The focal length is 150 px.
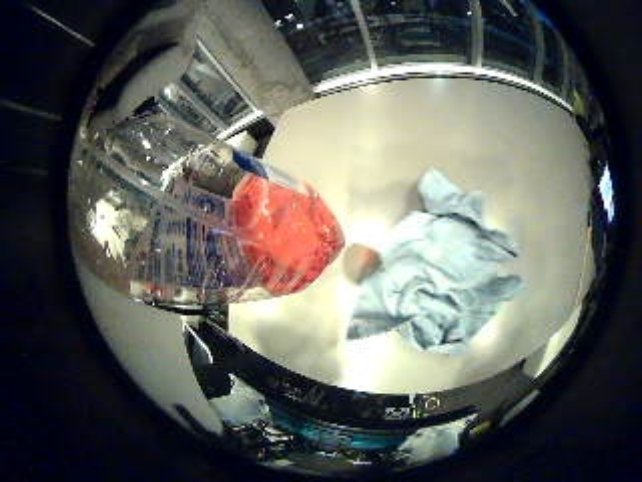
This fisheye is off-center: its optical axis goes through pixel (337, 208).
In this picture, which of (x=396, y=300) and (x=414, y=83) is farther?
(x=414, y=83)

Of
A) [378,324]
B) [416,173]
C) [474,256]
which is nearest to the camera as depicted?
[378,324]

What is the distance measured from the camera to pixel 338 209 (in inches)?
14.07

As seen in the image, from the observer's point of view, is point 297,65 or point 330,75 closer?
point 297,65

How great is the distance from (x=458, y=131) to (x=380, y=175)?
273mm

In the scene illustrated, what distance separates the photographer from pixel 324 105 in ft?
1.897

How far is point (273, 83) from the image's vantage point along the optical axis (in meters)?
1.066

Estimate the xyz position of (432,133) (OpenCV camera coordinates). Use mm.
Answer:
(251, -186, 356)

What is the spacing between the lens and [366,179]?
36.5 cm

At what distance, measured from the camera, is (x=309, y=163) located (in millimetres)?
455

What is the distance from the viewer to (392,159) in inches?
14.33

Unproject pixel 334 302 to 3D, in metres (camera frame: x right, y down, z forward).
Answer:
(-0.014, 0.203, 0.270)

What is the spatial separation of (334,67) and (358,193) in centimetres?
269.4

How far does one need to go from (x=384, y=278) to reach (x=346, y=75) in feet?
7.077

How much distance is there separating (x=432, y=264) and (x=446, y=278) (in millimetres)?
31

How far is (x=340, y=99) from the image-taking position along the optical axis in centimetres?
56.0

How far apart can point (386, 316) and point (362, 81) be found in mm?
1897

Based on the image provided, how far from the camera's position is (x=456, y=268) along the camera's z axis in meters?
0.196

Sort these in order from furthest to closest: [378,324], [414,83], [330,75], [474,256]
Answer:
[330,75]
[414,83]
[474,256]
[378,324]

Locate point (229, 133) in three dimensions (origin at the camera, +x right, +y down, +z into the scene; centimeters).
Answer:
(-189.6, -115.3, 207.0)

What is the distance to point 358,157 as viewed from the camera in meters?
0.402

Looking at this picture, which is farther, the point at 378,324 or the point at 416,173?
the point at 416,173

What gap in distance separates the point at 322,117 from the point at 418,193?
0.458 metres
